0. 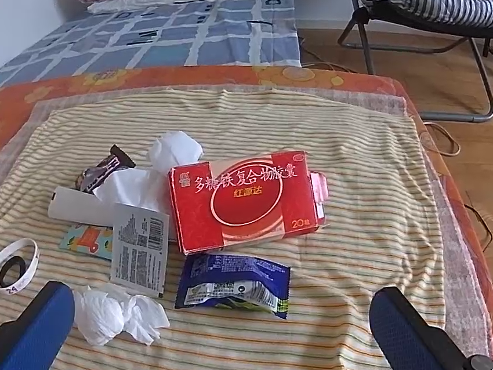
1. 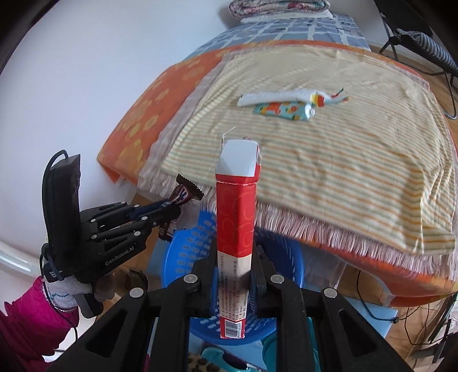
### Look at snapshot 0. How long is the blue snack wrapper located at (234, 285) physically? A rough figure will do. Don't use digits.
ninety-seven millimetres

